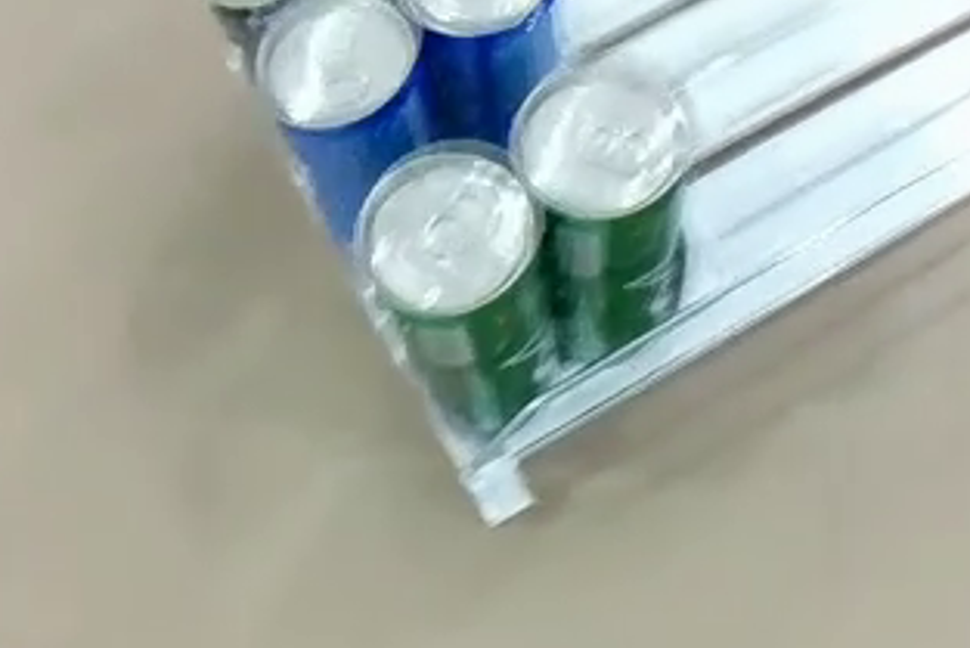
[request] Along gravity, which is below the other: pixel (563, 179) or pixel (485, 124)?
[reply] Pixel (485, 124)
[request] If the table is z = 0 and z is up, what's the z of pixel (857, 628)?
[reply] 0.0 cm
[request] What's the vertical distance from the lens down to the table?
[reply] 42.7 cm
